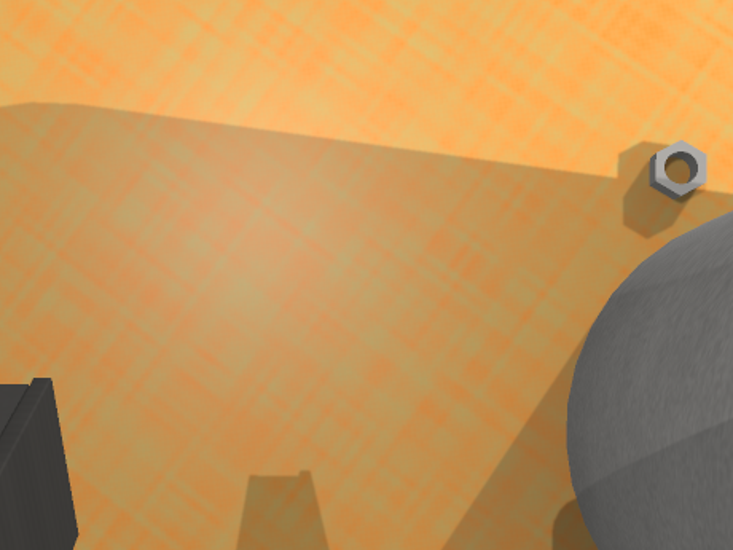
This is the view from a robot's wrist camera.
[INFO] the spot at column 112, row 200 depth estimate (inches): 7.6
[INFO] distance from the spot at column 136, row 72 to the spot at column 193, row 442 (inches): 3.1
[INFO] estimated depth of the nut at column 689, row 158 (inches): 7.3
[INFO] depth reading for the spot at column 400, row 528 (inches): 7.3
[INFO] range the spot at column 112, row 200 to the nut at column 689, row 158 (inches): 4.6
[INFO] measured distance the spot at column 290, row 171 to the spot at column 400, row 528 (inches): 3.0
